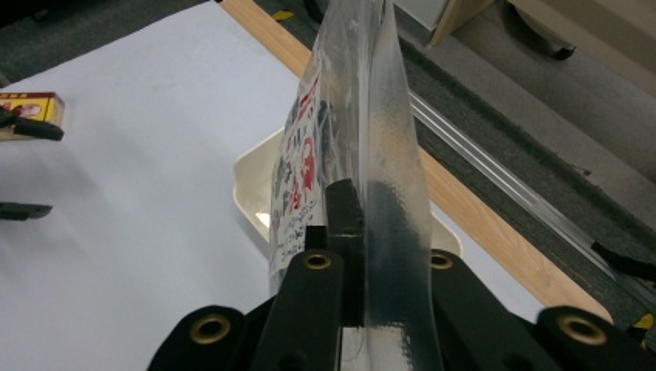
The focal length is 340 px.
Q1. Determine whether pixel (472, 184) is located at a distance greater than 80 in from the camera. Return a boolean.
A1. false

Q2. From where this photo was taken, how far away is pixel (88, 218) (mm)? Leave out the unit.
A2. 399

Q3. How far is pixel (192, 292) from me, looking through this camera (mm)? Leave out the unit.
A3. 376

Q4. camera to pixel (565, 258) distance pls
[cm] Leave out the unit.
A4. 112.8

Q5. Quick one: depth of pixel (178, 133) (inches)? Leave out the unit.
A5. 18.2

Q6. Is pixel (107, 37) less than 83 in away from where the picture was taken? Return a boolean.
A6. true

